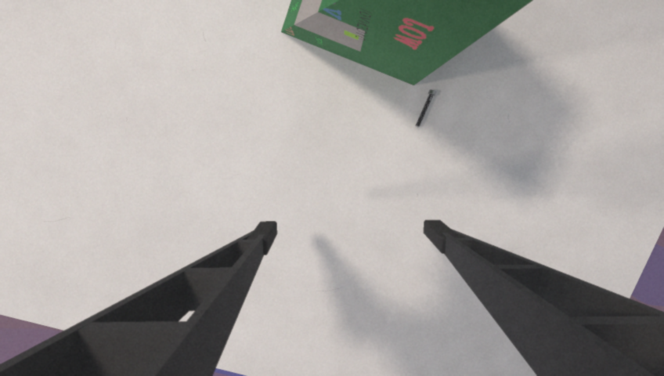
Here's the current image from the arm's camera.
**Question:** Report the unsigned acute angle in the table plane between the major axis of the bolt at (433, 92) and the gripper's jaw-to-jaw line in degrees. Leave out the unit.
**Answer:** 68

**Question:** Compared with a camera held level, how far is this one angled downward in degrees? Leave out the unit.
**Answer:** 80

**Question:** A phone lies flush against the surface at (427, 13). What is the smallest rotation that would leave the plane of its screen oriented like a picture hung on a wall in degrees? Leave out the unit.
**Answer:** 0

